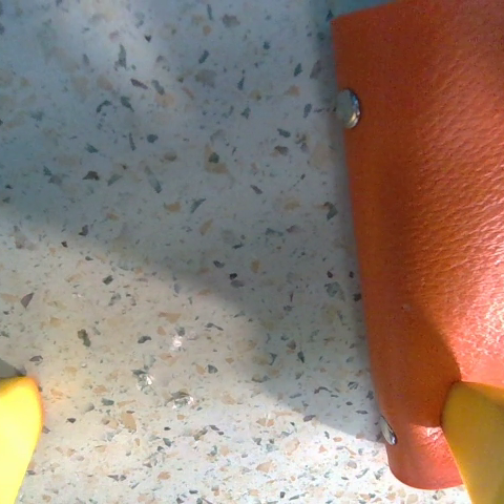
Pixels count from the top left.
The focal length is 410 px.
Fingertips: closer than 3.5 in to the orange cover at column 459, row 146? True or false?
True.
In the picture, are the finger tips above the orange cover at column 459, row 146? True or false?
False.
